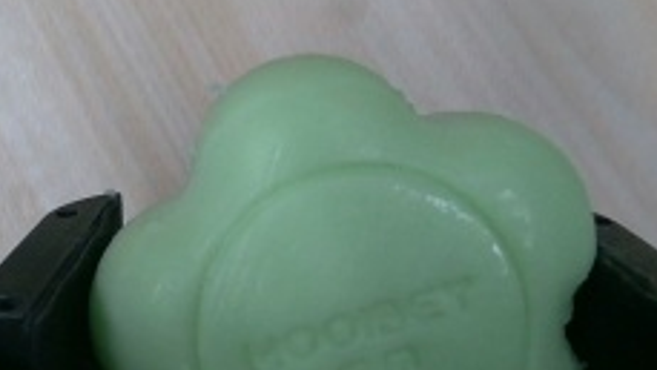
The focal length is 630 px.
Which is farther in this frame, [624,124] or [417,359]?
[624,124]

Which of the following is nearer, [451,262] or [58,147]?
[451,262]

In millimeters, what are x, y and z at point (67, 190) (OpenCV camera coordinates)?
(-58, 1, 132)

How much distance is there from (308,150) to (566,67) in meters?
0.098

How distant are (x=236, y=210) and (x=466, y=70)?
0.295ft

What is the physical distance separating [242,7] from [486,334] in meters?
0.095

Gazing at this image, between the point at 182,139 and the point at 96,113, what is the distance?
0.065ft

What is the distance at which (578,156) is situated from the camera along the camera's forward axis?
5.74 inches

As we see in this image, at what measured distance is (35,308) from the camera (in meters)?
0.065

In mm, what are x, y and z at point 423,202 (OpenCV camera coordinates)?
(10, 2, 69)

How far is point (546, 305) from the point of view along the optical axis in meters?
0.076

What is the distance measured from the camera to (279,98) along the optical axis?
7.0 centimetres

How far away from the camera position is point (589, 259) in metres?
0.081

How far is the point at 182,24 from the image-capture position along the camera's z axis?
13.6 cm

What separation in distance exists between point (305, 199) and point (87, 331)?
34 millimetres

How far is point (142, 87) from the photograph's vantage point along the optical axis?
13.5 centimetres

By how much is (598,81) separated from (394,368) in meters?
0.103

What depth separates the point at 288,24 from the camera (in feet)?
0.456

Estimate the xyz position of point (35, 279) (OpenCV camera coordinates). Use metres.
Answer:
(-0.034, 0.011, 0.069)

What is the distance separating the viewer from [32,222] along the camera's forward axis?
13.1 centimetres

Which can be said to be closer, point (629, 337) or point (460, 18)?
point (629, 337)
